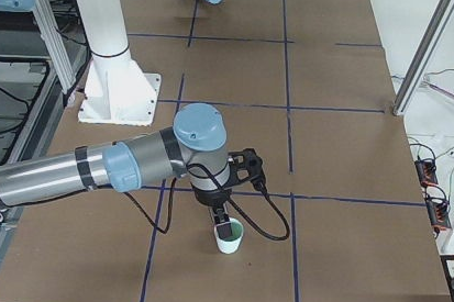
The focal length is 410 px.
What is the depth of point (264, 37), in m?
1.72
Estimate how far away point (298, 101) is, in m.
1.49
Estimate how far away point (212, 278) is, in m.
1.08
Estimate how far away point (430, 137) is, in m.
1.52
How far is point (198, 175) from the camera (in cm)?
67.9
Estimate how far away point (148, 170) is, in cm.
61.7
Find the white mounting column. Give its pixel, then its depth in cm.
(114, 89), 136.0 cm
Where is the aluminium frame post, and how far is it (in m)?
(442, 28), 1.149 m
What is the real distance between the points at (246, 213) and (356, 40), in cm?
101.1
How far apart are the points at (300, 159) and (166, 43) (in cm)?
80.5
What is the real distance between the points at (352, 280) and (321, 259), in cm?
9.6
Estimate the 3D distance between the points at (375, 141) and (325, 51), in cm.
51.4
